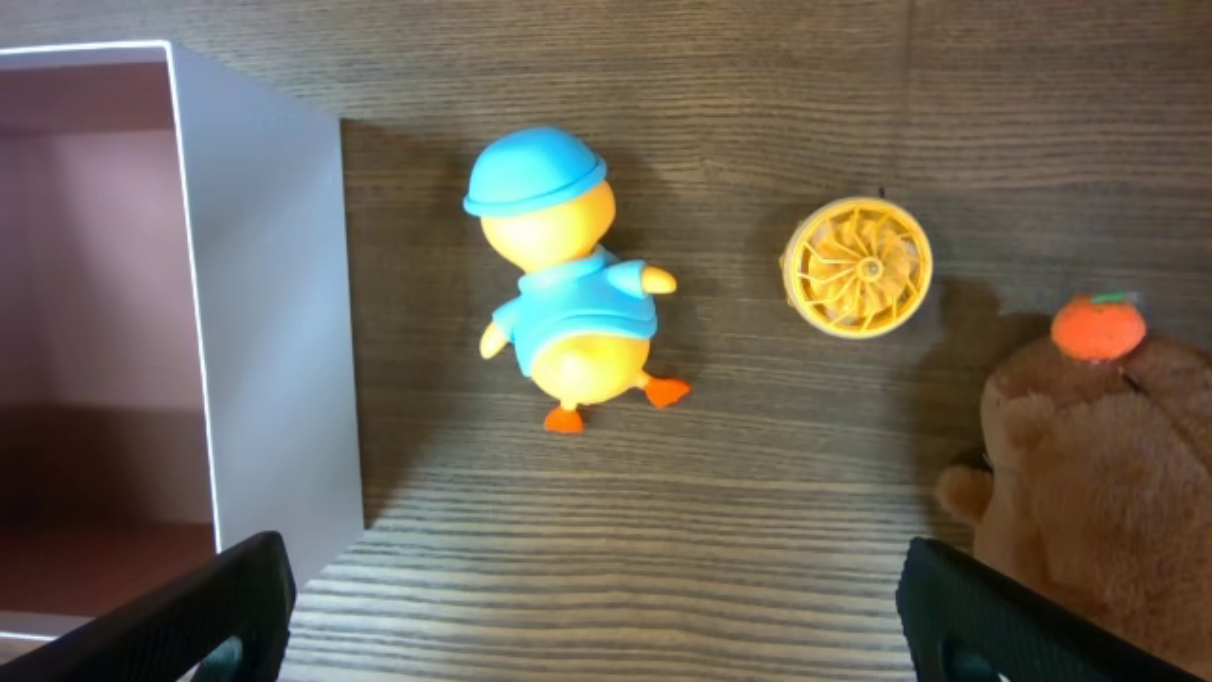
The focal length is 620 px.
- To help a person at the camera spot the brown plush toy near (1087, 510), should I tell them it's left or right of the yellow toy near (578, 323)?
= right
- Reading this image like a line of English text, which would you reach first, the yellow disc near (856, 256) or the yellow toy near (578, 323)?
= the yellow toy
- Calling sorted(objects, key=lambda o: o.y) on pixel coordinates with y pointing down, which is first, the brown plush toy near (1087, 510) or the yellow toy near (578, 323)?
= the yellow toy
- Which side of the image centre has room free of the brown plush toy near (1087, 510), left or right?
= left
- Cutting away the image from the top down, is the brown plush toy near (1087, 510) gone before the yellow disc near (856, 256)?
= no
